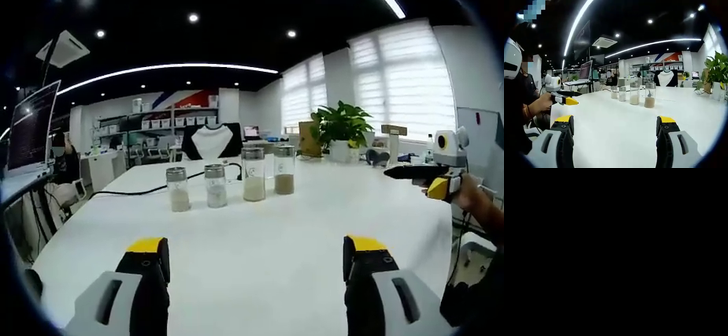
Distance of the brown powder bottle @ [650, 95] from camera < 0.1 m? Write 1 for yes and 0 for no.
0

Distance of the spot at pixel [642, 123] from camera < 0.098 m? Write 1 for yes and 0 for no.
0

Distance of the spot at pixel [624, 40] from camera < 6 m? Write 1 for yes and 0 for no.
1

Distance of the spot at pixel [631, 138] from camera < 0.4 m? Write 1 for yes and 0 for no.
1

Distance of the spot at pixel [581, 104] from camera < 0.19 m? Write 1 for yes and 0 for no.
0

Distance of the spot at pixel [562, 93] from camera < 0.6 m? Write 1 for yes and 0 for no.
1

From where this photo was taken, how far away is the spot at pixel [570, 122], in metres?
About 0.083 m.

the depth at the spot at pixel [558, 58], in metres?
About 4.192 m.

